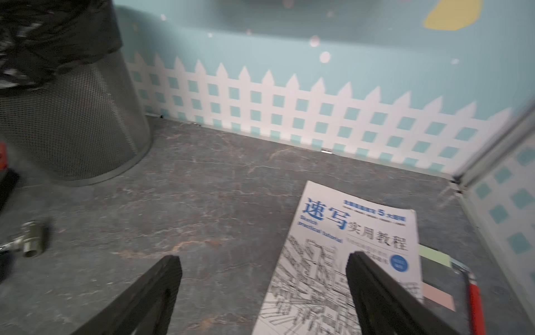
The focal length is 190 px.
Q1. To aim straight at the red pen seen at (475, 301), how far up or down in the gripper frame should the gripper travel?
A1. Roughly 200 mm down.

Q2. distance camera the book seen at (356, 229)
A2. Somewhere near 348 mm.

Q3. I need to center on the book seen at (356, 229). Shift left or right?
A3. The answer is right.

Q4. You're trying to reach the red pen seen at (475, 301). Move left or right?
A4. Right, that's it.

Q5. What is the distance that the fingertips are from the sticky notes seen at (434, 255)?
A5. Distance is 380 mm.

Q6. Along the gripper's pointing direction, how far is the fingertip plane from the red pen seen at (475, 301)?
A6. Around 98 mm forward.

